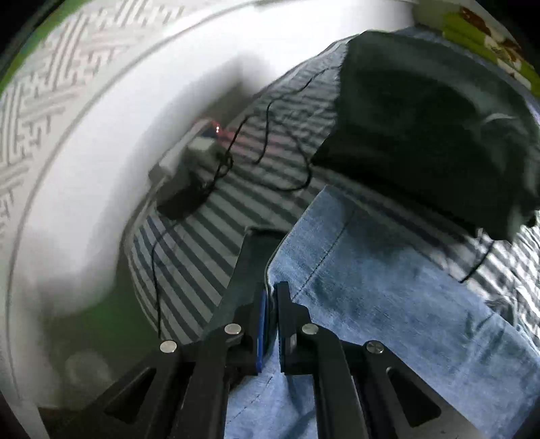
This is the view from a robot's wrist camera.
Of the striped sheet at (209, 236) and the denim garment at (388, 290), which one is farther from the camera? striped sheet
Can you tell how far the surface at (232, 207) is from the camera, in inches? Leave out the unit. 10.8
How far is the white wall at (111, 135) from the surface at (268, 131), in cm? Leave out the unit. 26.6
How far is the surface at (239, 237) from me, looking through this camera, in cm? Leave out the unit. 25.0
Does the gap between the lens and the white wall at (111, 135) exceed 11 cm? Yes.
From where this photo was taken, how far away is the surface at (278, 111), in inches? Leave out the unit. 13.9
